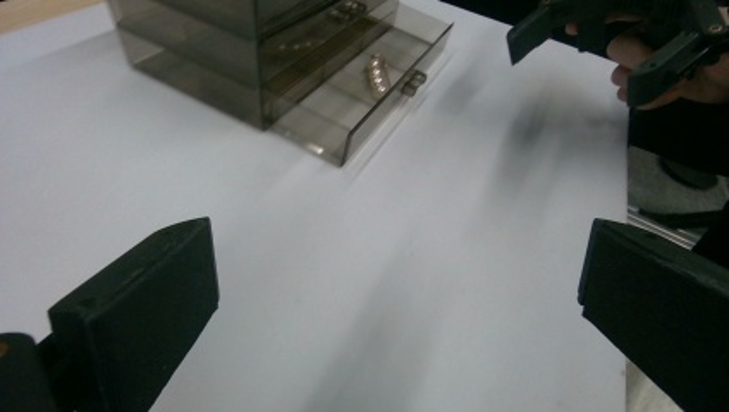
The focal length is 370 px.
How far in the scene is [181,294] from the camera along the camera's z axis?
7.2 centimetres

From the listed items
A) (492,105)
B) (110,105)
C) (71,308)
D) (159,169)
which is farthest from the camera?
(492,105)

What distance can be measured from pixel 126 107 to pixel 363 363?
0.246 m

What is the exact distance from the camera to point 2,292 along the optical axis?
0.179 m

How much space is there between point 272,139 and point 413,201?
0.369 feet

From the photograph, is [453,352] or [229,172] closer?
[453,352]

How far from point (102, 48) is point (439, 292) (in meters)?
0.332

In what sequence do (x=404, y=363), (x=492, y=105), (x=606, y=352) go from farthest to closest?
(x=492, y=105) → (x=606, y=352) → (x=404, y=363)

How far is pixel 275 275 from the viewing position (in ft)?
0.685

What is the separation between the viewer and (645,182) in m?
1.252

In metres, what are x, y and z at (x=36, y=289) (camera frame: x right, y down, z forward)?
(-0.162, 0.041, 0.182)

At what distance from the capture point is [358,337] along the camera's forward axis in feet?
0.637

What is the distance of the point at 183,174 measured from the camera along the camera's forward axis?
242mm

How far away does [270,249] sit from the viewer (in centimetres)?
21.8

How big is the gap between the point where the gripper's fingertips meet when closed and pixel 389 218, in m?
0.134

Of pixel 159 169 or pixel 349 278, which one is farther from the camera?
pixel 159 169

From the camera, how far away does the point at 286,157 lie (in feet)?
0.874

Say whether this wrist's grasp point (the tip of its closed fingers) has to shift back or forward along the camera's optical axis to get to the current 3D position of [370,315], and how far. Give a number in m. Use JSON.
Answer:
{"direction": "forward", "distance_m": 0.089}

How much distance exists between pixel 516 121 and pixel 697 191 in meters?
1.359

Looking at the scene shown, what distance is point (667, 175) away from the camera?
1.294m

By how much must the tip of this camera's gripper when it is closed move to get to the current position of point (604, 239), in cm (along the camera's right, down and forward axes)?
(4.1, 0.0, -3.5)

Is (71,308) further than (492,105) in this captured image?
No

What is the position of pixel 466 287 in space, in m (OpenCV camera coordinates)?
(0.061, 0.049, 0.223)

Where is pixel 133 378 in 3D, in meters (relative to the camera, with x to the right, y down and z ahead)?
(-0.038, 0.028, 0.061)

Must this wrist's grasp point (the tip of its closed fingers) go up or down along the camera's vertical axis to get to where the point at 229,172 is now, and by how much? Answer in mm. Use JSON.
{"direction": "up", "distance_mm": 30}

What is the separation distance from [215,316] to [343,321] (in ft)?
0.213

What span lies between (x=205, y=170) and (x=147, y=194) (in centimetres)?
3.8
